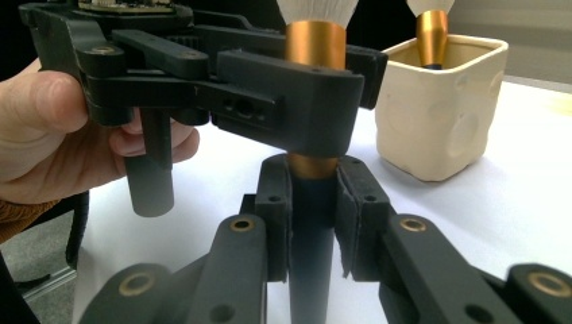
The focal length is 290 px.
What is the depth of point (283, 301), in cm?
20.6
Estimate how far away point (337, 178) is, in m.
0.084
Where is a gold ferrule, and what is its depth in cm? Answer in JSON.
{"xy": [315, 43], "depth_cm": 7.5}
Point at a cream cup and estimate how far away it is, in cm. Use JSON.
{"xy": [439, 115], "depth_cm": 22.4}
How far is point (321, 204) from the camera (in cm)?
8.7
